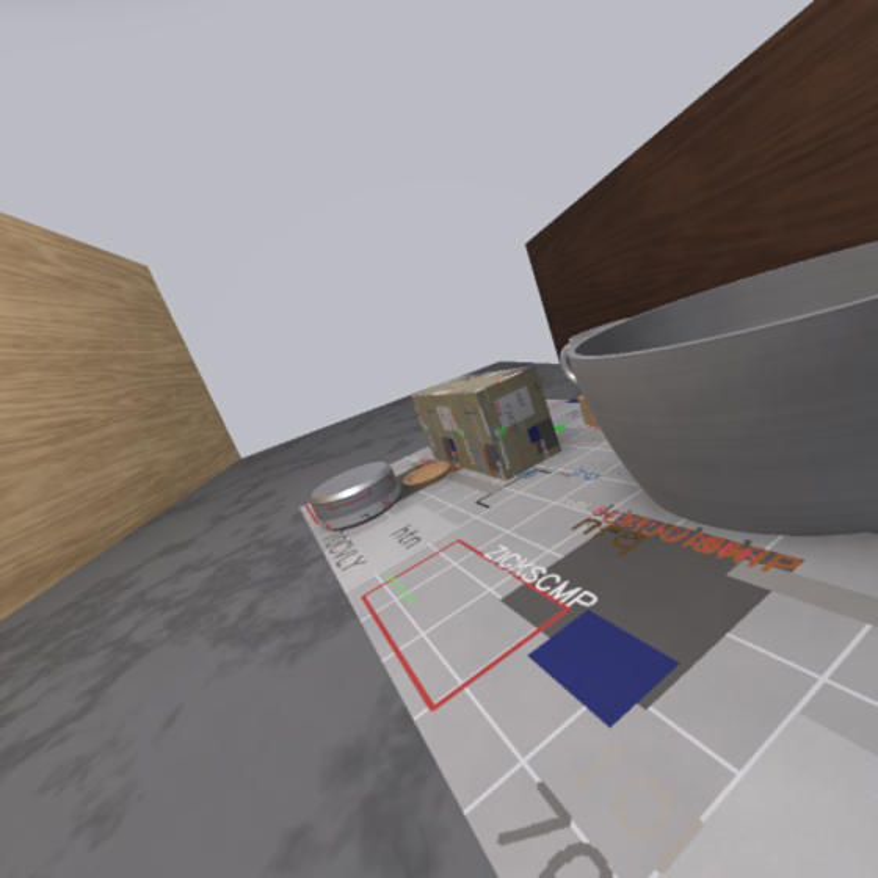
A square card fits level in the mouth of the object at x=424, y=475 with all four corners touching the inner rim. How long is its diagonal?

44mm

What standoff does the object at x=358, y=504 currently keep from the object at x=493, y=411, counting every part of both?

64mm

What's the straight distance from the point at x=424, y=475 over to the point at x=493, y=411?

134mm

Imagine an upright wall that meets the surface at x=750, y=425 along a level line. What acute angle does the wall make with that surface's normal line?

80°

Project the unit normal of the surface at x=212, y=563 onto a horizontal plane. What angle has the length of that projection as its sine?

0°

